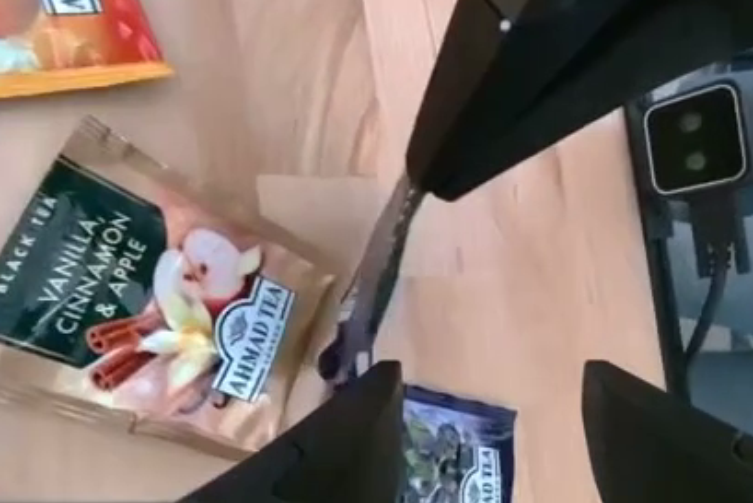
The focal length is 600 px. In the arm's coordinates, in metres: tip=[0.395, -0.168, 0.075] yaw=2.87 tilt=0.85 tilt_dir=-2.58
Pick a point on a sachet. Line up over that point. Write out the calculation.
Sachet: pixel (372, 292)
Going straight down, the gripper lands at: (307, 407)
Offset right in the image: about -0.015 m (measured parallel to the ground, though from here the point appears right of the landing spot)
Offset up in the image: about 0.020 m
Image right, in the arm's axes = (cos(yaw), sin(yaw)) = (cos(2.87), sin(2.87)) = (-0.963, 0.268)
Image up, in the arm's axes = (-sin(yaw), cos(yaw)) = (-0.268, -0.963)
Move = offset right * image right + offset up * image up = -0.015 * (-0.963, 0.268) + 0.020 * (-0.268, -0.963) = (0.009, -0.023) m
Target = tip + move = (0.395, -0.168) + (0.009, -0.023) = (0.404, -0.191) m
Distance to move = sqrt(0.009^2 + (-0.023)^2) = 0.025 m
Lined up already (within 0.02 m)? 0.025 >= 0.02, so no
